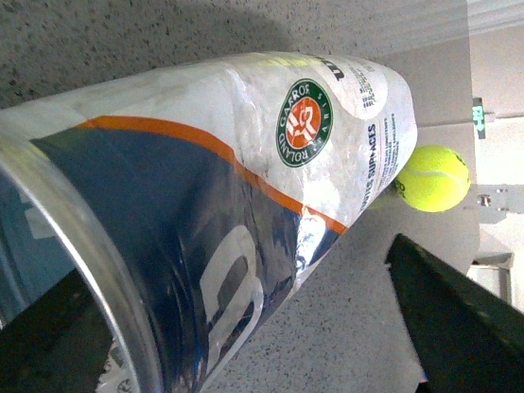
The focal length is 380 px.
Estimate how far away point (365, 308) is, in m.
0.319
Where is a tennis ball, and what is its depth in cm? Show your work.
Pixel: (432, 182)
Edge pixels: (415, 209), (454, 152)
Apparent size = sqrt((454 - 415)**2 + (209 - 152)**2) = 69 px
Actual size ~ 6.6 cm
Depth = focal length * actual size / apparent size = 380 * 6.6 / 69 = 36.3 cm
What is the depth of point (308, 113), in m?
0.132
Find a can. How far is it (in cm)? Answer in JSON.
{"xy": [219, 146], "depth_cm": 9.4}
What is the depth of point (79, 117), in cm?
7.3
